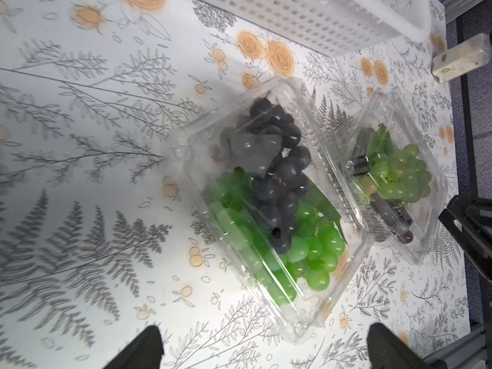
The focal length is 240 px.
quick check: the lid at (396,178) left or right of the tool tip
For the lid at (396,178), it's right.
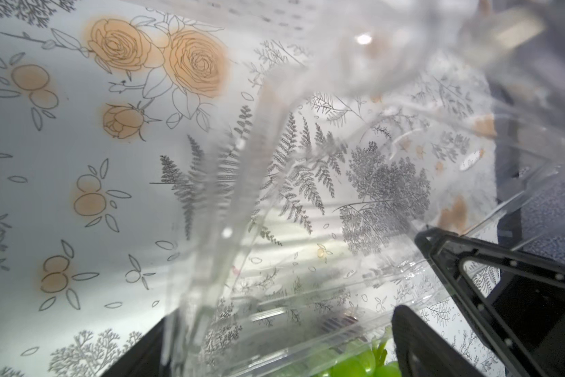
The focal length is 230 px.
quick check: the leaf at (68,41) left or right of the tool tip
For the leaf at (68,41), it's left.
